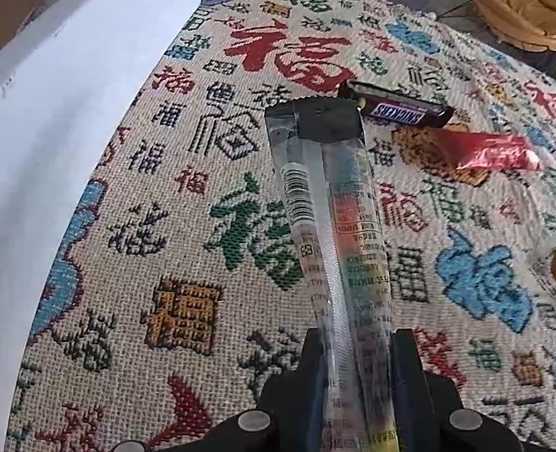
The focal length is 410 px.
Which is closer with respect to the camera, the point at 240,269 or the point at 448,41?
the point at 240,269

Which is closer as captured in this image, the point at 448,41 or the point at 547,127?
the point at 547,127

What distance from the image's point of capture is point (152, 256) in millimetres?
195

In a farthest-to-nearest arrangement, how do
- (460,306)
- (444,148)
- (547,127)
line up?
1. (547,127)
2. (444,148)
3. (460,306)

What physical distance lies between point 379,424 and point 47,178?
0.154m

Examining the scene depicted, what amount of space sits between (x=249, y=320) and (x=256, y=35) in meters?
0.276

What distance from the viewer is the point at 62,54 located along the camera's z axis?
133mm

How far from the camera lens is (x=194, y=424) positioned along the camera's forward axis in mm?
151

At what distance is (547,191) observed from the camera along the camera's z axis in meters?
0.323

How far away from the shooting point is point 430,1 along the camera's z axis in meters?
2.364

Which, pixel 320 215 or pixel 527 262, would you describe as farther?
pixel 527 262

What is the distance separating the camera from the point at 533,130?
0.398 meters

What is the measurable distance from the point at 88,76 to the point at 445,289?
221 millimetres

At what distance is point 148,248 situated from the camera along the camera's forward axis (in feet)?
0.649

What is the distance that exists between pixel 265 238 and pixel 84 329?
103mm

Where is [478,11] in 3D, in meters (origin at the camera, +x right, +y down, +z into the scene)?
(0.931, -1.076, 1.662)

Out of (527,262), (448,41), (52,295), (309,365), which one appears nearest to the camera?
(309,365)

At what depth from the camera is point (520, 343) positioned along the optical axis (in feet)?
0.688

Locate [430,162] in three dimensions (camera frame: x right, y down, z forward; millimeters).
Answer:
(115, -50, 298)

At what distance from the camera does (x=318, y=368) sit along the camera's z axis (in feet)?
0.321

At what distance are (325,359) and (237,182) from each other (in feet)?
0.494

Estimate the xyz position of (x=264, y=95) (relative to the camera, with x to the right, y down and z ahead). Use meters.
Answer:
(-0.012, -0.096, 0.296)

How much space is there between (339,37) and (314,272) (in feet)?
1.152
